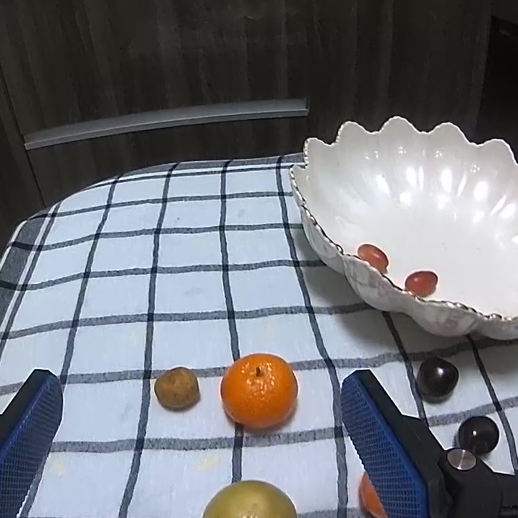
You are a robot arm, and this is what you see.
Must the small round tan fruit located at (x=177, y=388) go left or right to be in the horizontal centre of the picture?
right
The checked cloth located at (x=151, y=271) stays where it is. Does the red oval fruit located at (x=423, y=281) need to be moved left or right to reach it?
left
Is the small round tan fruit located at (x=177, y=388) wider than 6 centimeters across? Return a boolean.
false
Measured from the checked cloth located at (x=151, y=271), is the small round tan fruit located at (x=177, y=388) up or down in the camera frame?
down
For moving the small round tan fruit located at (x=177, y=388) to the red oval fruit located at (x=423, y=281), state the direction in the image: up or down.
up
